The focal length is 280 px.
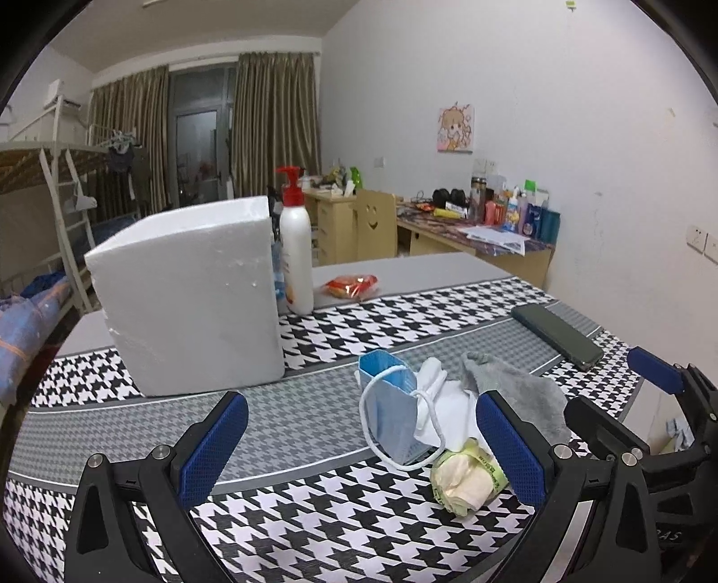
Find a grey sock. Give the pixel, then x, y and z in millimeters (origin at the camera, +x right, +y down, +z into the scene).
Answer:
(525,390), at (125, 60, 178)

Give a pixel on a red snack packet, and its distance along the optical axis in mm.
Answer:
(352, 284), 419 mm

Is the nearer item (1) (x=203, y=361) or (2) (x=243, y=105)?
(1) (x=203, y=361)

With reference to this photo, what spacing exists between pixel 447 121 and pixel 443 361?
163.0 cm

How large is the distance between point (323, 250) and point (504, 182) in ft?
4.663

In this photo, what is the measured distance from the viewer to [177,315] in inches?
7.56

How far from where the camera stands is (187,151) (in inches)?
104.67

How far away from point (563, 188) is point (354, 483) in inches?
50.30

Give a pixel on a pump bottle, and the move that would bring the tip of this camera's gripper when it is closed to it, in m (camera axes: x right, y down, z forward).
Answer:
(296, 250), offset (-0.080, -0.111, 0.202)

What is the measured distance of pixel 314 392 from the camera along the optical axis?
0.833 ft

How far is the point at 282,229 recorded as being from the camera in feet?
1.071

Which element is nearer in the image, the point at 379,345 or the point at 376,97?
the point at 379,345

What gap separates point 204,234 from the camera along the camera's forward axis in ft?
0.566

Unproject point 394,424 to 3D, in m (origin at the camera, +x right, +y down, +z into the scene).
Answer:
(0.021, 0.071, 0.163)

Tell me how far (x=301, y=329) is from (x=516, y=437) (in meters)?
0.301

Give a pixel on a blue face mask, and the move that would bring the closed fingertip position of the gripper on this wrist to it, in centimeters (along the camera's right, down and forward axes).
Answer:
(391, 404), offset (1.7, 1.8, 2.2)

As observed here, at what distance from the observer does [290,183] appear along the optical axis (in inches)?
12.35

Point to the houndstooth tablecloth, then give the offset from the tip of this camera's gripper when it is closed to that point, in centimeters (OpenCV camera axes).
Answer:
(314, 516), offset (-3.1, 10.2, 1.6)

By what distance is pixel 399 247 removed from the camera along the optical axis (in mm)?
1199

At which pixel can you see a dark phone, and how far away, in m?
[557,334], 0.324 m

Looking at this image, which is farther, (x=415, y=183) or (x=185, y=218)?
(x=415, y=183)

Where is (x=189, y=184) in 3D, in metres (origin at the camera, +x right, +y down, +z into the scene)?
(-2.305, -1.705, 2.889)

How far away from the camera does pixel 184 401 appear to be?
22.4 centimetres
